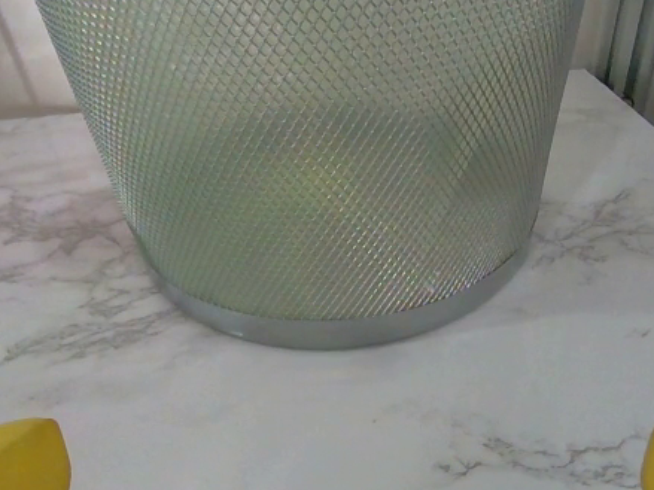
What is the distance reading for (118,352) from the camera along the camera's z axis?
258mm

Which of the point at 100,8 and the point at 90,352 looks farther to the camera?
the point at 90,352

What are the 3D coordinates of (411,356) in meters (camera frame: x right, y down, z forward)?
(0.035, 0.046, 0.244)

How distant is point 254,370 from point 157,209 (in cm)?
7.6

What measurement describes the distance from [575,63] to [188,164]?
0.441 metres

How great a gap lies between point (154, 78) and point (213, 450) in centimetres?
13.1

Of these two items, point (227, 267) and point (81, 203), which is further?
point (81, 203)

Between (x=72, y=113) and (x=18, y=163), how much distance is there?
89mm

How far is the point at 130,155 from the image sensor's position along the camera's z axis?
218 millimetres

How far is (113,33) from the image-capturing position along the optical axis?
0.175 metres

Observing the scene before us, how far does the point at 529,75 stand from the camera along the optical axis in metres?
0.196

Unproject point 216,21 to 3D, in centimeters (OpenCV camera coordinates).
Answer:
(-3.0, -6.1, 16.0)

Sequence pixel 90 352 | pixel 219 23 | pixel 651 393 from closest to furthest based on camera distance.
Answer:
pixel 219 23 < pixel 651 393 < pixel 90 352

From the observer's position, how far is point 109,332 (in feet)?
0.881

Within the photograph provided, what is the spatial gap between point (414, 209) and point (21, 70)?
0.389 meters

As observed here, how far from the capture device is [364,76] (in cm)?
16.9

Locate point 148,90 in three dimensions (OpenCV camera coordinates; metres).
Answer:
(-0.056, -0.049, 0.186)

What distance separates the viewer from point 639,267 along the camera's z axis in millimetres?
278

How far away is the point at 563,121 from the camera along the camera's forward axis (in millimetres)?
406

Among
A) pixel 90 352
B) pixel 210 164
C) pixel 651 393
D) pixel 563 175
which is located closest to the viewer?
pixel 210 164

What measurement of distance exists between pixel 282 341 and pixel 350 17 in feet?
0.463

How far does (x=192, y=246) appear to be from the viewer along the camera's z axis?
0.768 feet

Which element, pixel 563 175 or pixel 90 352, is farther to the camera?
pixel 563 175
